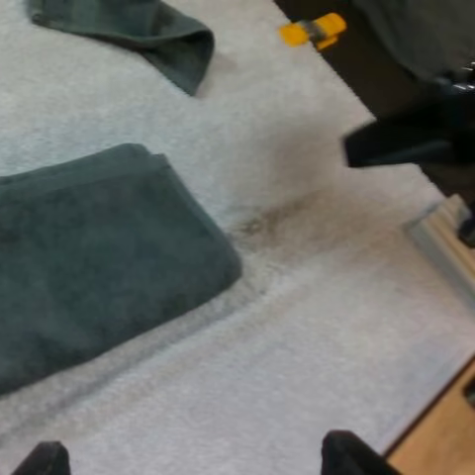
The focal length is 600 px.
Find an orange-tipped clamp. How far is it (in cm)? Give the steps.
Position in the image: (324, 30)
Opposite edges: (311, 21), (318, 50)
Size in pixels = √((318 − 311)² + (50 − 21)²) = 30 px
Actual size ≈ 3.1 cm
Distance from the camera = focal length × actual size ÷ size in pixels = 600 × 3.1 ÷ 30 = 62.0 cm
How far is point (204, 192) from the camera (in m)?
0.476
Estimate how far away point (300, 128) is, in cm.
55.2
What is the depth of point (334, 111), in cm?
58.0
